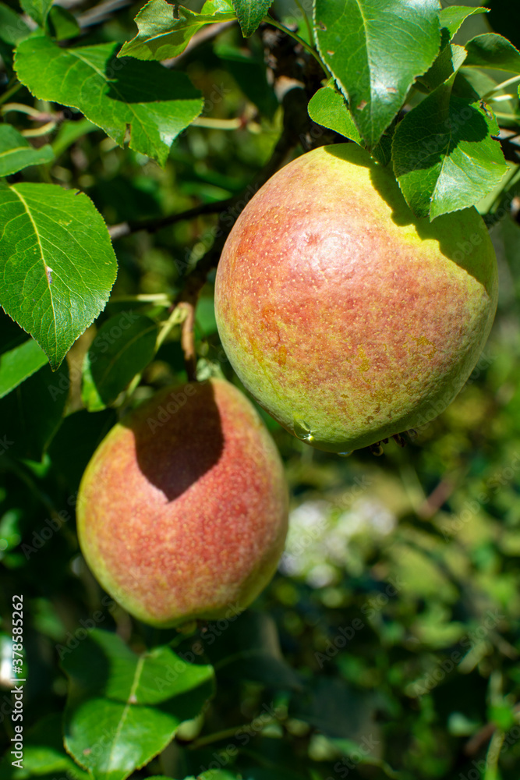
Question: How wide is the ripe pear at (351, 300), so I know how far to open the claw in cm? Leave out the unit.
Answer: 7.5

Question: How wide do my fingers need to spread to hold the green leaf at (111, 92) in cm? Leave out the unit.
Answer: 4.2

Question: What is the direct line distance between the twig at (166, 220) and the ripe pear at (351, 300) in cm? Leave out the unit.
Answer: 11.7

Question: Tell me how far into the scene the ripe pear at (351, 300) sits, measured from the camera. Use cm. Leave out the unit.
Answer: 23.3

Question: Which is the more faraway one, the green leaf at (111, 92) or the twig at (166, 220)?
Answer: twig

